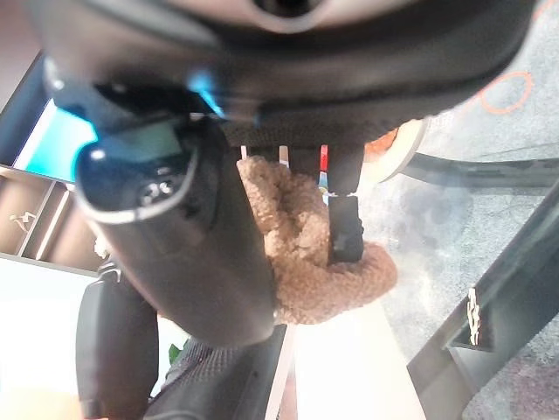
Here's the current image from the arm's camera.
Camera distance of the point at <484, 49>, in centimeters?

4.4

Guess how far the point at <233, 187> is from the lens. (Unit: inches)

2.5

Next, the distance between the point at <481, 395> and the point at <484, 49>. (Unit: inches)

13.7

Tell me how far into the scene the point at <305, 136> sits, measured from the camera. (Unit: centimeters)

7.4

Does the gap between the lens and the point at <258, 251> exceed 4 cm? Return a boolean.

true

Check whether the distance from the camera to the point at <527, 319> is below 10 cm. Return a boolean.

false

